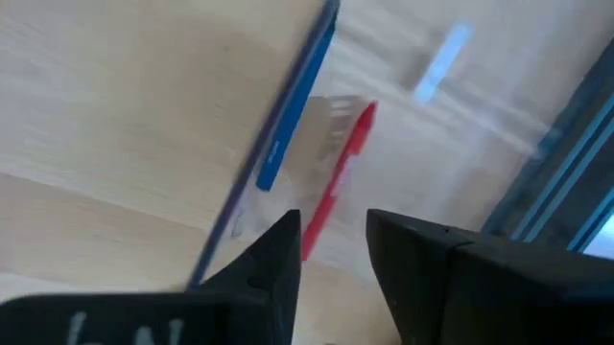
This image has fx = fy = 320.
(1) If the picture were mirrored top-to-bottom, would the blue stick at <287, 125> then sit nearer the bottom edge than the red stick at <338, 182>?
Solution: Yes.
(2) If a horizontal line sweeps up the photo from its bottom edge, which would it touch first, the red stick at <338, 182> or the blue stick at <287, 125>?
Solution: The red stick.
